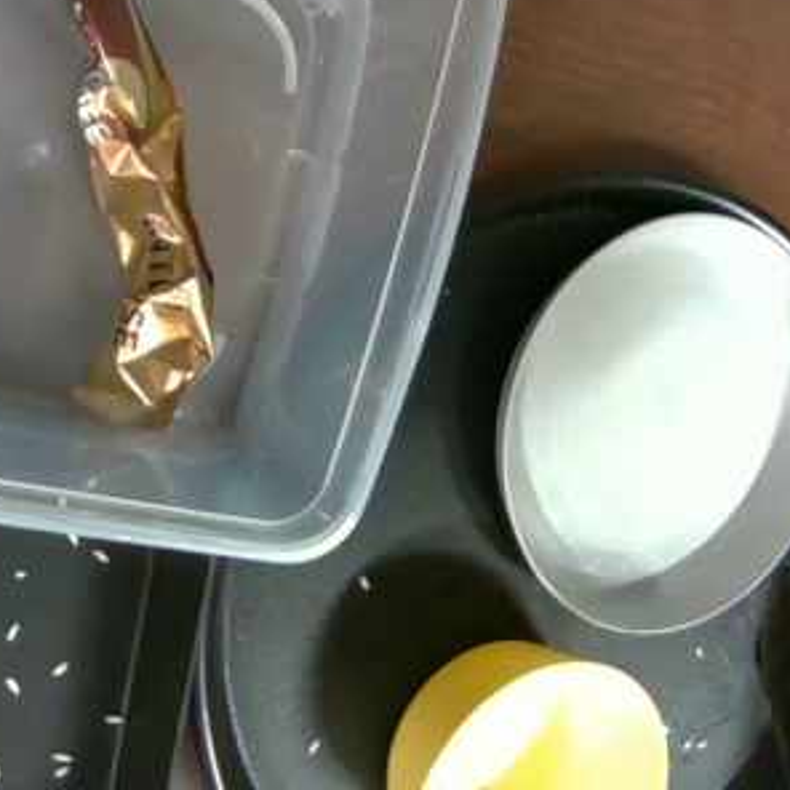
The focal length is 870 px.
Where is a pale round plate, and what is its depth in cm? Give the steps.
Location: (668, 415)
Edges: (668, 217), (668, 628)
Size in the image = 628 - 217 = 411 px
True size ≈ 18.8 cm
Distance = focal length · true size / size in the image = 870 · 18.8 / 411 = 39.8 cm
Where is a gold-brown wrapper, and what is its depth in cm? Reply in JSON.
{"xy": [158, 353], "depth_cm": 27.7}
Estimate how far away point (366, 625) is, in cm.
35.1
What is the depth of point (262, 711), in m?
0.34
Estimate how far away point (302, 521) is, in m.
0.23
